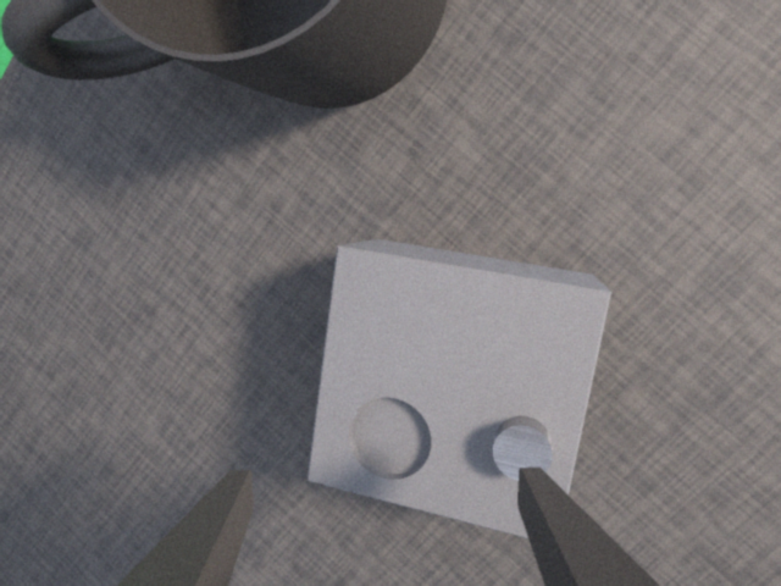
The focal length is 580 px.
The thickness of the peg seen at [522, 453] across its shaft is 0.5 inches.
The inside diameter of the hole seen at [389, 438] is 0.8 inches.
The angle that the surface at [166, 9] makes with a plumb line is 1 deg.
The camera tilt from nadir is 16 deg.
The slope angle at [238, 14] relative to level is 0 deg.
